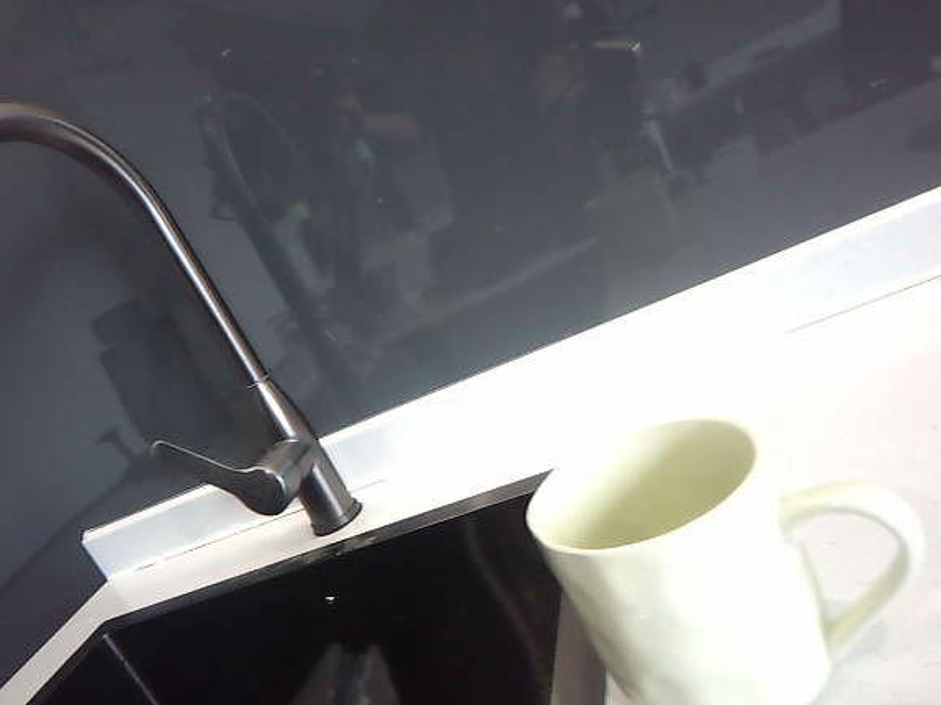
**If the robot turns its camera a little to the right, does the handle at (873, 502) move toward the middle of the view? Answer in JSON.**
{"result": "yes"}

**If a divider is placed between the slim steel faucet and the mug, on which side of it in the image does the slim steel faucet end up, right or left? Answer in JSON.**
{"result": "left"}

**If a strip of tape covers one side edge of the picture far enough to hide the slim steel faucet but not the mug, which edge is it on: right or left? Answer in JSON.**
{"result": "left"}

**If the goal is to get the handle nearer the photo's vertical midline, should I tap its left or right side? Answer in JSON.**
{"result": "right"}

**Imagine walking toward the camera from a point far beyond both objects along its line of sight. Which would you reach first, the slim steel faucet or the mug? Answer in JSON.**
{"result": "the slim steel faucet"}

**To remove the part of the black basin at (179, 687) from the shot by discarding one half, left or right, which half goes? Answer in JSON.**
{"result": "left"}

